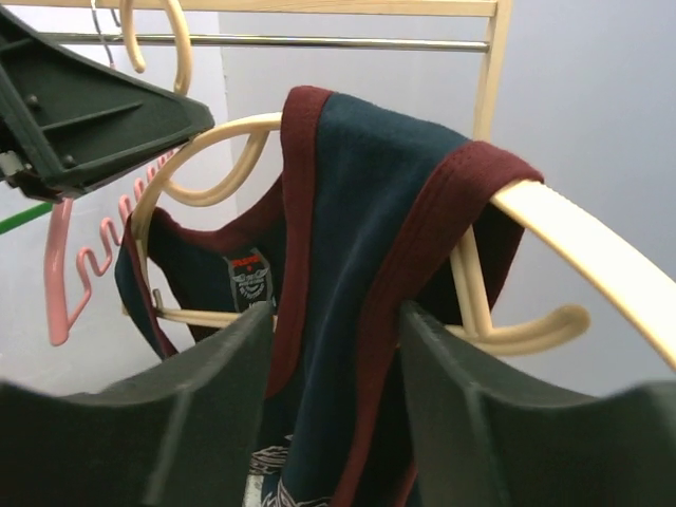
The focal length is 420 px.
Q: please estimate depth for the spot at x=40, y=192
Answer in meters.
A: The camera is 0.196 meters from the spot at x=40, y=192.
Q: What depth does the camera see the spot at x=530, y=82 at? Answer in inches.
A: Close to 19.1 inches.
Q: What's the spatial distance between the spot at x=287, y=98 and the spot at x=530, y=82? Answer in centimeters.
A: approx 43.9 centimeters
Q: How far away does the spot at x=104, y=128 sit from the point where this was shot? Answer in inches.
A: Roughly 7.9 inches.
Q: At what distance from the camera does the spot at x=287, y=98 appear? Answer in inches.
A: 6.1 inches or so.
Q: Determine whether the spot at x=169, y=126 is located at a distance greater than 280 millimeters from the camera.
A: nope
